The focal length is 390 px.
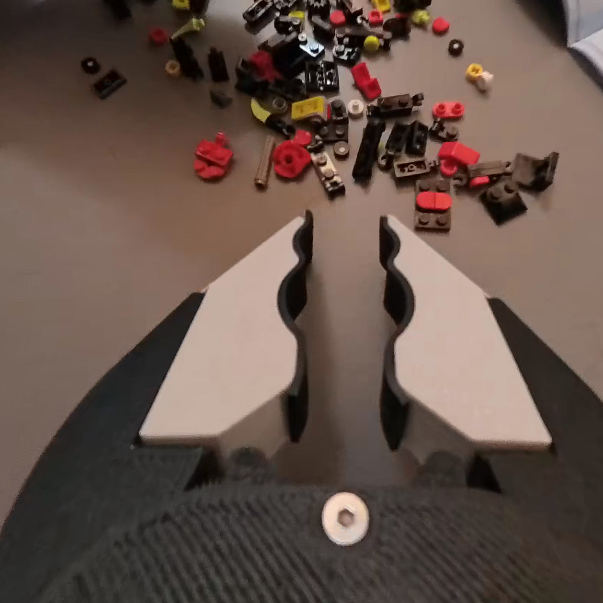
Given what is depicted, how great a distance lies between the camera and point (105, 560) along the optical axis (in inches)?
2.12

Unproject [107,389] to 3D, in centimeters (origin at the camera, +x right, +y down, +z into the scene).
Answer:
(-3.4, 1.5, 7.8)

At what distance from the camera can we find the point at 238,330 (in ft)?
0.29

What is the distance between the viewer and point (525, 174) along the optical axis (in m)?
0.16

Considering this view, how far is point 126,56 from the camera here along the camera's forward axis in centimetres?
19.9

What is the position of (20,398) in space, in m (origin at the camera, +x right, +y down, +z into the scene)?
(-0.109, 0.036, 0.175)

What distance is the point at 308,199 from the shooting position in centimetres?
17.6

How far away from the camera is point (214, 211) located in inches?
7.07

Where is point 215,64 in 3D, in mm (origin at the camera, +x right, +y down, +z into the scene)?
(-42, -121, 187)

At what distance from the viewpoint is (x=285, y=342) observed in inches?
3.29

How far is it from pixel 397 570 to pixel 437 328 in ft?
0.15

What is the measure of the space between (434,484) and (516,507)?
0.01 m

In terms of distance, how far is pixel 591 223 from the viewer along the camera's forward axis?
15.8cm

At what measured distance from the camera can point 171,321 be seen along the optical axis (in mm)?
91

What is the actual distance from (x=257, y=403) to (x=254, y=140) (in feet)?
0.49
